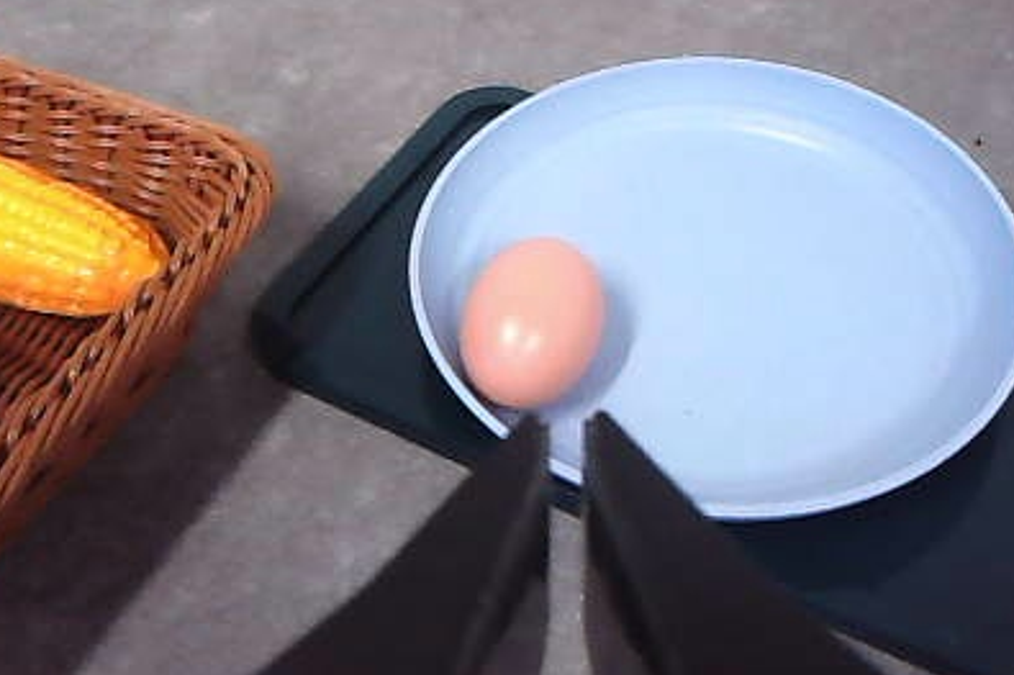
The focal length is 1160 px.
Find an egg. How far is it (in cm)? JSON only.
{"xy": [535, 306], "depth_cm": 34.5}
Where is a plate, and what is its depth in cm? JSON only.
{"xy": [809, 260], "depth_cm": 40.3}
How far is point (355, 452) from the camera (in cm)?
35.9
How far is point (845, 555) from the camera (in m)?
0.325
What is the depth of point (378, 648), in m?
0.077
